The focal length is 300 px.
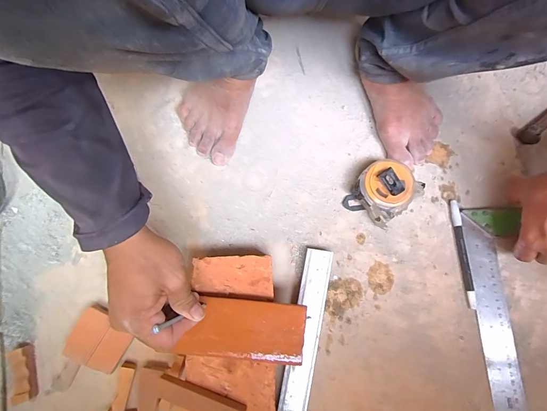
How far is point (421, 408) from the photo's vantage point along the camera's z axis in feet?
1.199

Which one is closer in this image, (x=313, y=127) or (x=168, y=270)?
(x=168, y=270)

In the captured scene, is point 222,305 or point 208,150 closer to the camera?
point 222,305

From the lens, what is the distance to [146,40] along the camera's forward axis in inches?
5.81

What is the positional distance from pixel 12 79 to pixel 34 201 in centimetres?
26.0

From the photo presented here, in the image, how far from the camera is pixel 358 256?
0.408m

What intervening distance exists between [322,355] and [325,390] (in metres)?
0.040

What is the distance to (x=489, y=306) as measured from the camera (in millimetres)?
386

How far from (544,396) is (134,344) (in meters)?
0.511

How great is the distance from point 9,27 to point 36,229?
0.388 m

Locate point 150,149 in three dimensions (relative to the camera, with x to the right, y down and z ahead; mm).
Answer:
(-179, -81, 434)

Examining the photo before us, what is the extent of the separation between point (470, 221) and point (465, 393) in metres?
0.216

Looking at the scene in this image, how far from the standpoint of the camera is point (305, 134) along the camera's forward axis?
445mm

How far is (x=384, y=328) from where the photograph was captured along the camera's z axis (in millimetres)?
387

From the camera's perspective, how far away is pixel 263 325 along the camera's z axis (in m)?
0.324

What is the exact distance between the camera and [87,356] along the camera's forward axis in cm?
35.2

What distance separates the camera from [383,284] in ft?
1.309

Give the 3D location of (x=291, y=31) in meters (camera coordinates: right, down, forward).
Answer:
(0.029, -0.279, 0.478)

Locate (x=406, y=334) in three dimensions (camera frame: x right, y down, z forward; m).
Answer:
(0.172, 0.167, 0.386)

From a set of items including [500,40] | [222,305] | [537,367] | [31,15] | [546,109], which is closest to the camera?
[31,15]

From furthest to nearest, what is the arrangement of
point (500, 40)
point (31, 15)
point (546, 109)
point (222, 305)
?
point (546, 109)
point (222, 305)
point (500, 40)
point (31, 15)

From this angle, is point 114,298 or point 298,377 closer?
point 114,298

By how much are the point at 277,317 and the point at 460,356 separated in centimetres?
24.8
